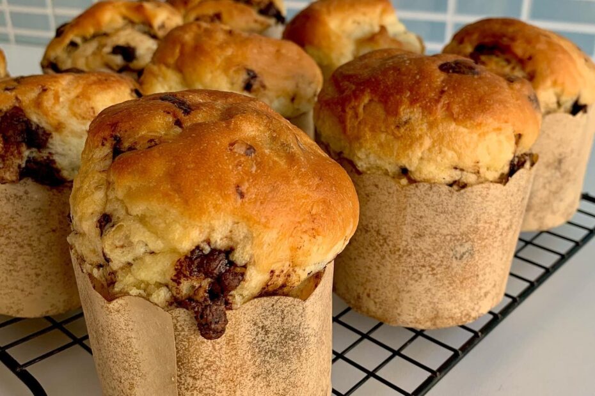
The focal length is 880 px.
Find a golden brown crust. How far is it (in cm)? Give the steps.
Location: (205, 195)
Edge pixels: (74, 187), (356, 205)
Span in pixels = sqrt((356 - 74)^2 + (205 - 187)^2) = 283 px
Actual span: about 8.0 cm
Depth = focal length * actual span / span in pixels = 880 * 8.0 / 283 = 24.9 cm
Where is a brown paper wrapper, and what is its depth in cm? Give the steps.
Location: (430, 248)
Edge pixels: (334, 283), (522, 218)
Span in pixels = sqrt((522 - 334)^2 + (283 - 218)^2) = 199 px
Actual span: about 7.1 cm
Depth = focal length * actual span / span in pixels = 880 * 7.1 / 199 = 31.4 cm
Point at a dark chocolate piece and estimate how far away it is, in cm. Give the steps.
Location: (459, 68)
Edge pixels: (438, 66), (478, 69)
Span in pixels = sqrt((478 - 438)^2 + (69 - 66)^2) = 40 px
Actual span: about 1.4 cm
Depth = focal length * actual span / span in pixels = 880 * 1.4 / 40 = 30.8 cm
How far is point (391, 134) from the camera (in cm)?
30.0
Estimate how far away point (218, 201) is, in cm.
24.4
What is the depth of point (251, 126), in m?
0.26
